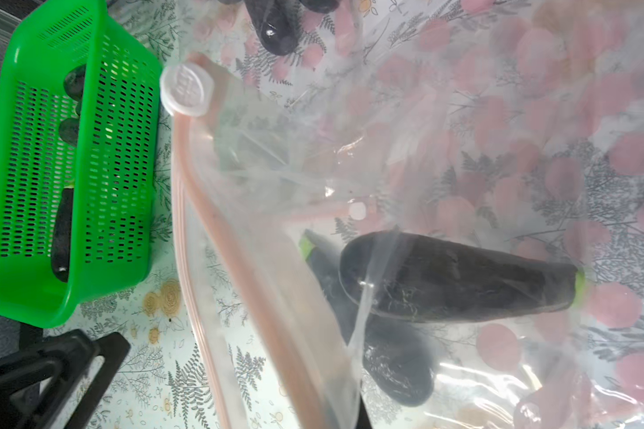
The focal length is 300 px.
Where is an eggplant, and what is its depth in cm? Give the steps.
Location: (60, 245)
Edge pixels: (59, 279), (64, 188)
Span in the image = √((64 − 59)² + (279 − 188)²) = 91 px
Actual span ≈ 13.2 cm
Depth = focal length × actual span / span in the image = 300 × 13.2 / 91 = 43.5 cm
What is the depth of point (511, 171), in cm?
22.1
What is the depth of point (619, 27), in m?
0.200
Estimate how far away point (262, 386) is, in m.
0.304
